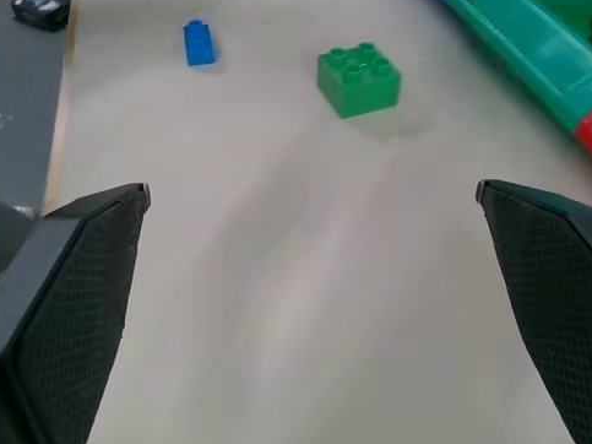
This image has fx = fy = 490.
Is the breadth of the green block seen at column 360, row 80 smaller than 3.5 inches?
yep
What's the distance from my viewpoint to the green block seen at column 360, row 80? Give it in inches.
9.2 inches from the camera.
